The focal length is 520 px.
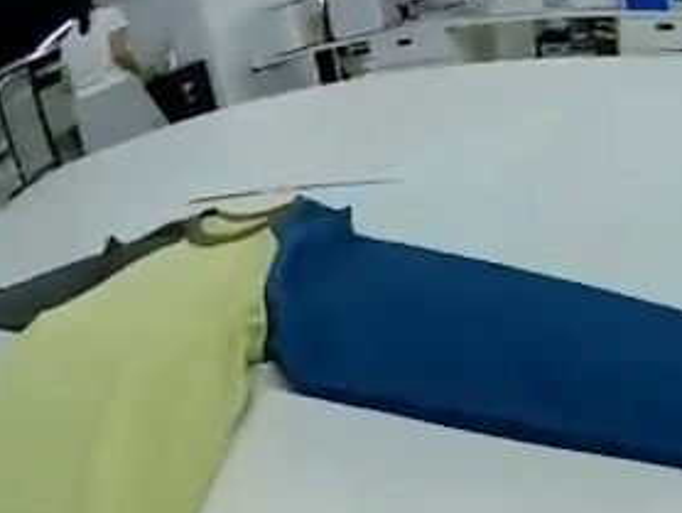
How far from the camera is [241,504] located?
0.208m

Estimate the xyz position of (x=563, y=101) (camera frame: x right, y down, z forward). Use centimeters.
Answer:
(26.9, -20.6, 59.9)

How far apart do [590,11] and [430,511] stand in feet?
7.600

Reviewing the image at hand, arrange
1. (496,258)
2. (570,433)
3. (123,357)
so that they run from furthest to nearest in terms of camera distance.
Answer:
(123,357), (496,258), (570,433)

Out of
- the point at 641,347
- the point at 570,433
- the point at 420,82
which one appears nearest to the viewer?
the point at 570,433

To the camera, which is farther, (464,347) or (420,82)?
(420,82)

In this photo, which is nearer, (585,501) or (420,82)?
(585,501)

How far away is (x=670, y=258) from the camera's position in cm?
25.6

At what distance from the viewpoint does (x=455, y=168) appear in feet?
1.544

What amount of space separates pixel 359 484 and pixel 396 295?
132 mm

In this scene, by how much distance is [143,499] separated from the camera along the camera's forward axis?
225 millimetres

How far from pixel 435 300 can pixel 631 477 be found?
0.154m

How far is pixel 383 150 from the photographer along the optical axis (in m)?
0.580

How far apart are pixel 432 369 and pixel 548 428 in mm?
67

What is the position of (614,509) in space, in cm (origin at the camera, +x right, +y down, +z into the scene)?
(9.0, 8.8, 14.5)

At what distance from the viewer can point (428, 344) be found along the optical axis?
25.6 centimetres

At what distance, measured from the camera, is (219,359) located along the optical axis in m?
0.300

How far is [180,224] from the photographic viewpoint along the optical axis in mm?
549

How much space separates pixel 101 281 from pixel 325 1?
237.5 centimetres

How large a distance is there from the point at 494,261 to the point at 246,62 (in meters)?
3.039

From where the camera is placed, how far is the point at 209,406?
26.6 centimetres

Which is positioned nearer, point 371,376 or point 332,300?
point 371,376

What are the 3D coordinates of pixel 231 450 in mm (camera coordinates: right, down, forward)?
(-58, 90, 239)
